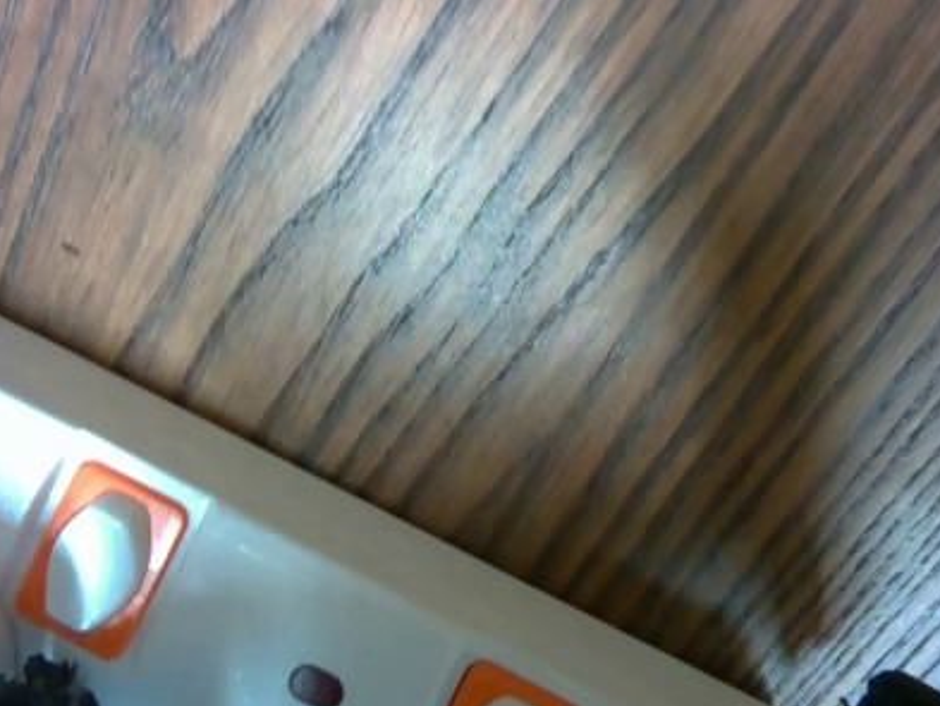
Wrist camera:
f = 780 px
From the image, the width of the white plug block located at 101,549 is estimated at 1.1 cm.
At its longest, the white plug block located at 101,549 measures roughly 1.7 cm.
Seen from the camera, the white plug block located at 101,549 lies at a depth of 9.3 cm.
